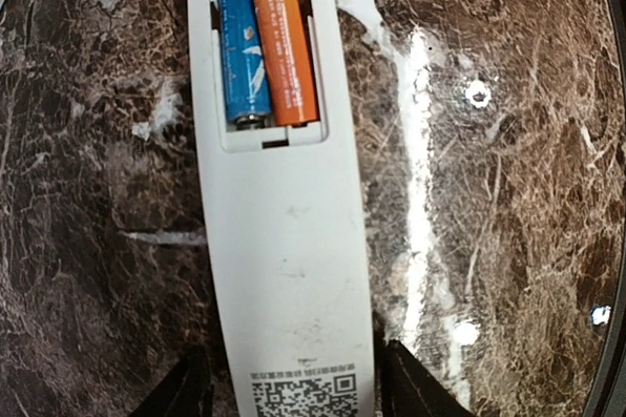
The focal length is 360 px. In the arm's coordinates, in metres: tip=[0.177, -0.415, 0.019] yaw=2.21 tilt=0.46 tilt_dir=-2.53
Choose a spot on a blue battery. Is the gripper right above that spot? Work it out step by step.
Blue battery: pixel (247, 87)
Where the gripper would land: (297, 361)
Error right in the picture ≈ -0.010 m
Error up in the picture ≈ 0.072 m
Picture right, in the arm's axes = (cos(yaw), sin(yaw)) = (cos(2.21), sin(2.21)) = (-0.597, 0.803)
Picture up, in the arm's axes = (-sin(yaw), cos(yaw)) = (-0.803, -0.597)
Move = error right × picture right + error up × picture up = -0.010 × (-0.597, 0.803) + 0.072 × (-0.803, -0.597) = (-0.052, -0.051) m
Goal = tip + move = (0.177, -0.415) + (-0.052, -0.051) = (0.125, -0.466) m
Distance to move = √((-0.052)² + (-0.051)²) = 0.073 m
Lined up (within 0.02 m)? 0.073 ≥ 0.02, so no
